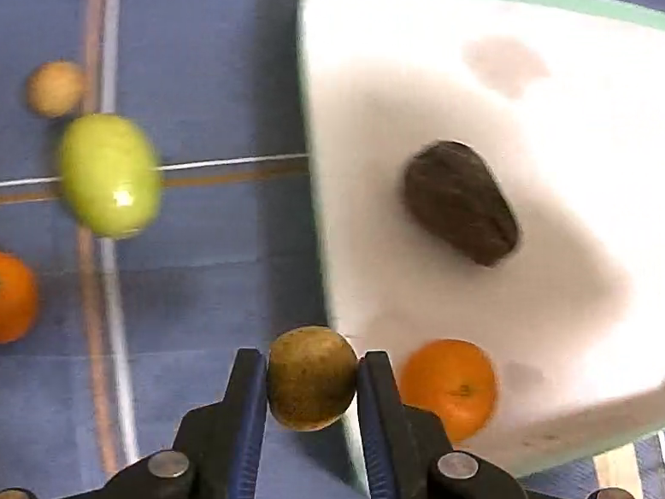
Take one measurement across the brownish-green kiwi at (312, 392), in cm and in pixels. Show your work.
True size ≈ 2.6 cm
Edge pixels: (312, 325), (312, 431)
Size in the image = 431 − 325 = 106 px
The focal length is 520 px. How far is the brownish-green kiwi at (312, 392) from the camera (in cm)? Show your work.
Depth = focal length × true size ÷ size in the image = 520 × 2.6 ÷ 106 = 12.8 cm
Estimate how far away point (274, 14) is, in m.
0.252
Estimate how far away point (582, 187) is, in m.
0.239
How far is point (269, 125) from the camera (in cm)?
23.2
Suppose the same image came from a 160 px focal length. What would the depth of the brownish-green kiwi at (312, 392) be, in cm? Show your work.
Depth = focal length × true size ÷ size in the image = 160 × 2.6 ÷ 106 = 3.9 cm
